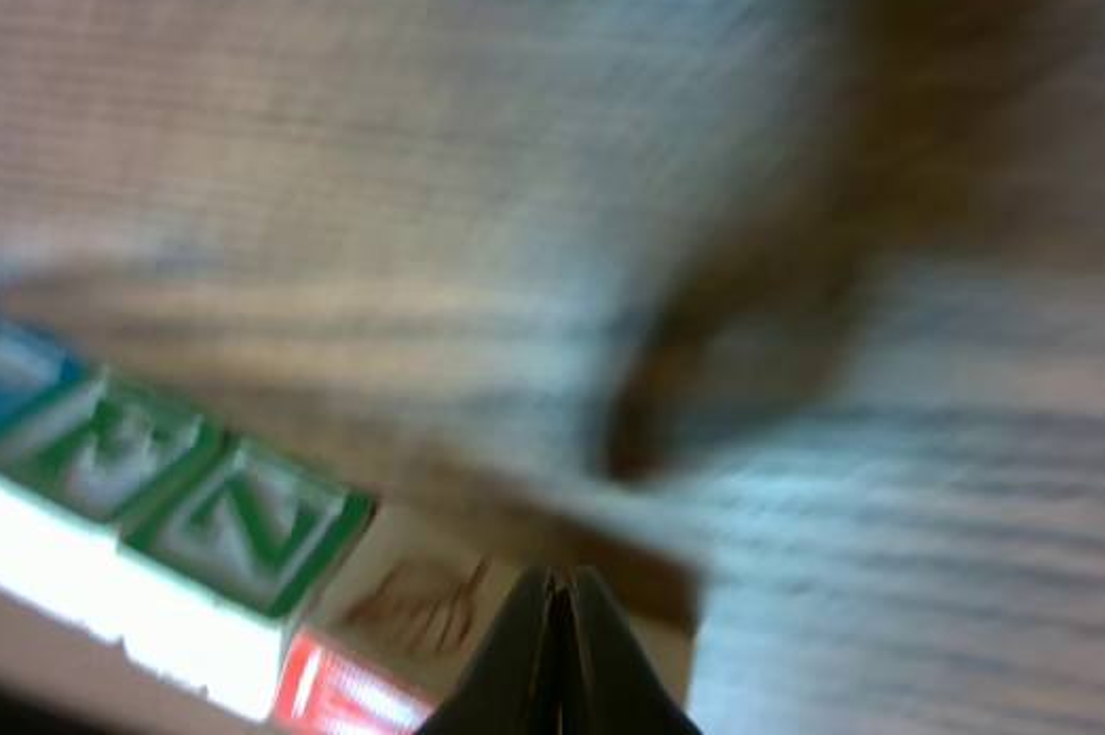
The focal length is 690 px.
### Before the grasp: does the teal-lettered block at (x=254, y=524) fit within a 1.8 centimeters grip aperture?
no

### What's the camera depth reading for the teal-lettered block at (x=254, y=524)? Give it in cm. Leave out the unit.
11.5

